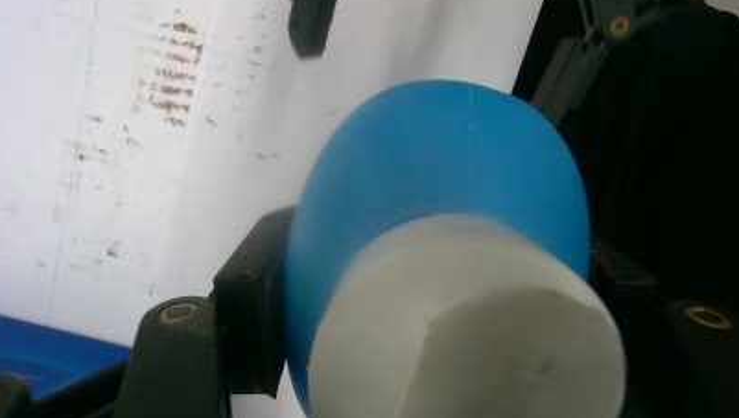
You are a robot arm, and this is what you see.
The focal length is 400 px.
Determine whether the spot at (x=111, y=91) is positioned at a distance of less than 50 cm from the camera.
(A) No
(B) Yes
B
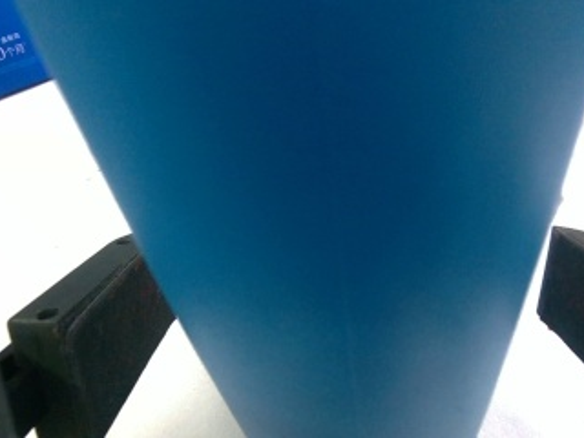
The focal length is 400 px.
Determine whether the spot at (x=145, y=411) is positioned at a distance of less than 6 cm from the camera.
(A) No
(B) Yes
A
